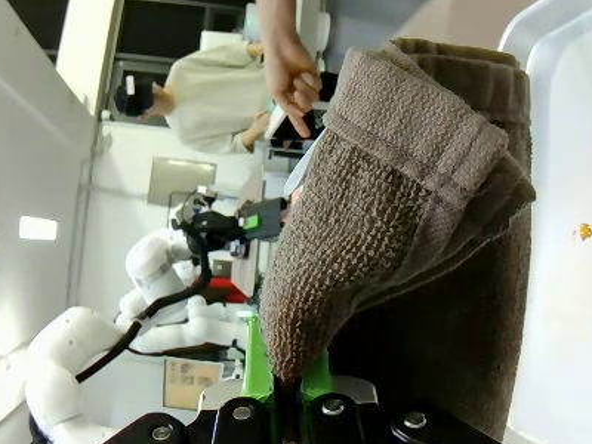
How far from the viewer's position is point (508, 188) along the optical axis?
0.361 feet

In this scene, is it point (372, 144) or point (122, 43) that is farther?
point (122, 43)

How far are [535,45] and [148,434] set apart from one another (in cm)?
43.9

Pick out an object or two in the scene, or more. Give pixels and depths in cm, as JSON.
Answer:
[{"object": "towel", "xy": [400, 193], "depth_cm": 11.0}]

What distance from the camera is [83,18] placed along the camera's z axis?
5.144 m

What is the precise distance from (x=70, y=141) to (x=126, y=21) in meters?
1.625

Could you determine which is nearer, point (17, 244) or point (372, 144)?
point (372, 144)

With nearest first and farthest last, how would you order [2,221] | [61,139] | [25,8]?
[2,221] → [61,139] → [25,8]

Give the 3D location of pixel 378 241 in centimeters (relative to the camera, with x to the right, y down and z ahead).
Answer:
(1.7, 0.4, 11.1)

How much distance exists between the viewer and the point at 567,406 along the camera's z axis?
1.128 feet

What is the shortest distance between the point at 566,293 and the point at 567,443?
110 millimetres

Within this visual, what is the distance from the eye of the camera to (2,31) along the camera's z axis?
117.68 inches

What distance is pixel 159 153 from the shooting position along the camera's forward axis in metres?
5.714

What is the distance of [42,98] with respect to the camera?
391.5 centimetres

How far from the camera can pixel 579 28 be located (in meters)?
0.359

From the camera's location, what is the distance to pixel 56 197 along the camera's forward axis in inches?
179.86

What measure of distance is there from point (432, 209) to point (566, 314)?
1.029ft

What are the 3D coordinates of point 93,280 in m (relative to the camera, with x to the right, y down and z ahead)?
(-2.167, 0.652, 5.569)
